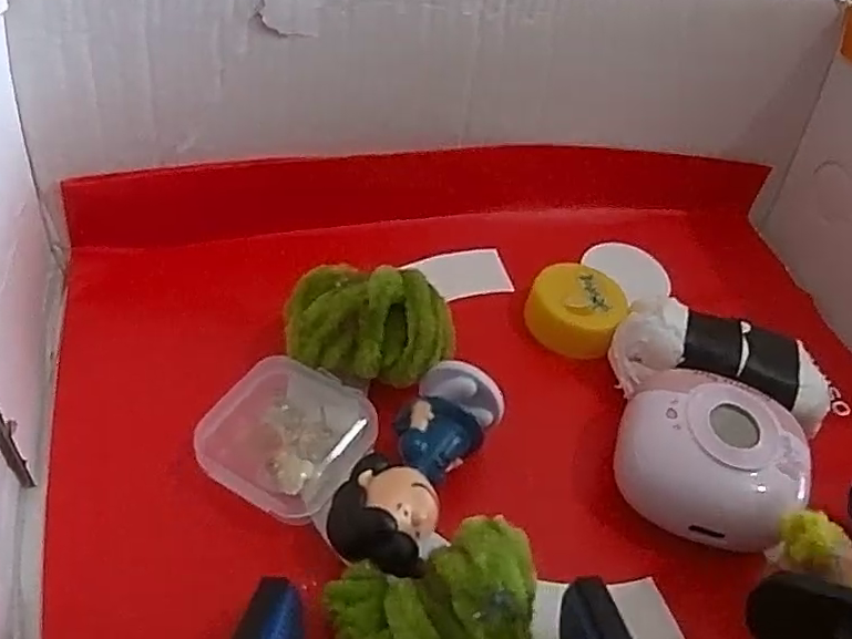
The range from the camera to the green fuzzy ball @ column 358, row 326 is 15 cm.
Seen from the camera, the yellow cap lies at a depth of 19 cm.
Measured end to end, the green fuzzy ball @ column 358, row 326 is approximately 4 cm.
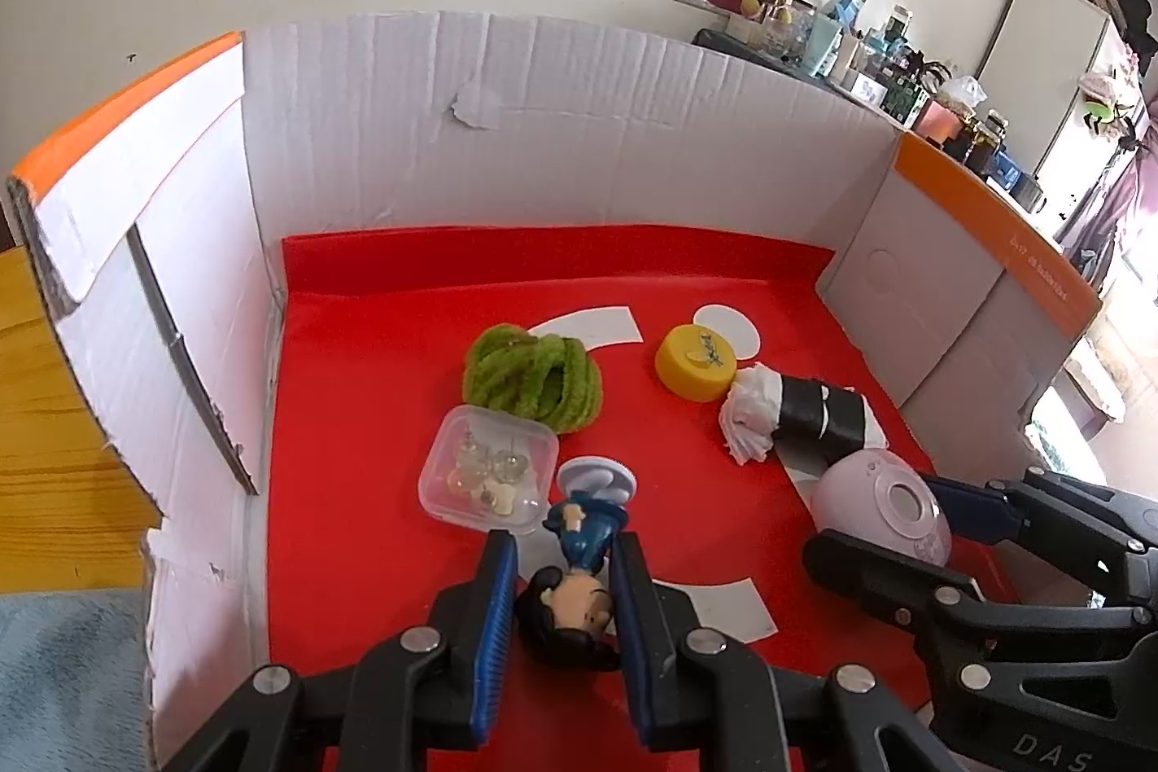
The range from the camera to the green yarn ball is 14 cm.
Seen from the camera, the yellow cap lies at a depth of 17 cm.
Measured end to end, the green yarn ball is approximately 4 cm.
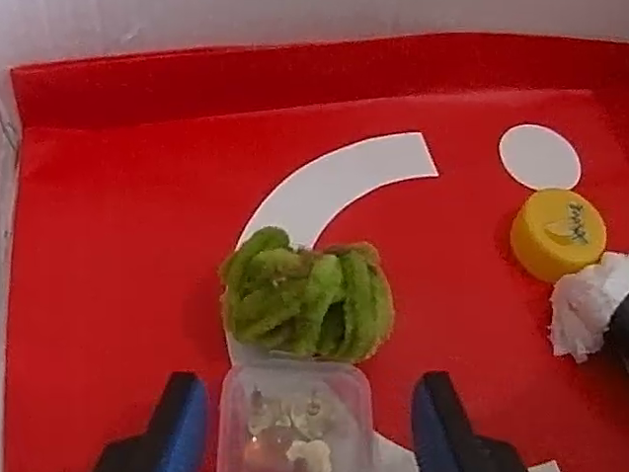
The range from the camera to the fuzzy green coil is 13 cm.
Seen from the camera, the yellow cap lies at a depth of 17 cm.
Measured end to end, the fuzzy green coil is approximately 4 cm.
